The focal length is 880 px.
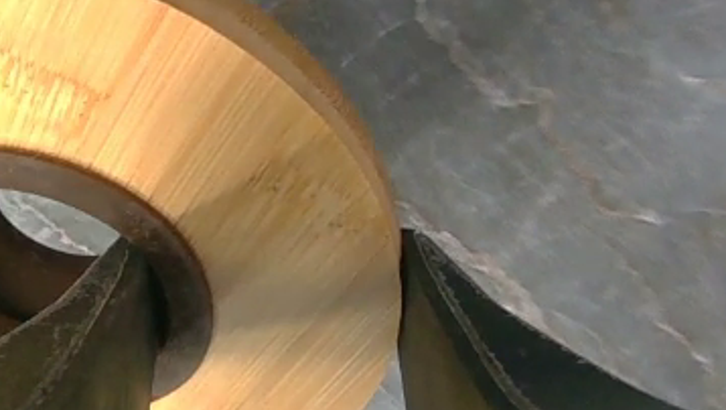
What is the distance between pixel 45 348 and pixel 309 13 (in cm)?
12.0

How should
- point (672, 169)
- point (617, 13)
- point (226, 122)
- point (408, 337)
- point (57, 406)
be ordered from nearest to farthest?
1. point (57, 406)
2. point (226, 122)
3. point (408, 337)
4. point (617, 13)
5. point (672, 169)

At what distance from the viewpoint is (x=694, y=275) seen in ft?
0.79

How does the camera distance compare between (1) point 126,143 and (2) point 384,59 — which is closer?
(1) point 126,143

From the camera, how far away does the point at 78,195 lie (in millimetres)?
123

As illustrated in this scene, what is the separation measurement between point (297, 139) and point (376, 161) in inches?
0.64

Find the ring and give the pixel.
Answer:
(43, 90)

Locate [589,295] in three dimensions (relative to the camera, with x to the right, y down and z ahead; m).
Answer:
(0.060, 0.024, 0.243)

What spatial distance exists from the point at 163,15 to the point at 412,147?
0.12 meters

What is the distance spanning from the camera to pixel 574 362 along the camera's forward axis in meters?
0.09

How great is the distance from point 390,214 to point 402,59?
0.267 feet

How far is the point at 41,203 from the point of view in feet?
0.72

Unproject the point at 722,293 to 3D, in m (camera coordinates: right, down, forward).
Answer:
(0.096, 0.023, 0.244)

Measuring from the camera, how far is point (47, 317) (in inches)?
4.05

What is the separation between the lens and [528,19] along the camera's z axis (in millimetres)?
198

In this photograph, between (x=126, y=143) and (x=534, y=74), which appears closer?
(x=126, y=143)

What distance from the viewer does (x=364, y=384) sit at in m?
0.15

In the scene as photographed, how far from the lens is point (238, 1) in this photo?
4.58 inches
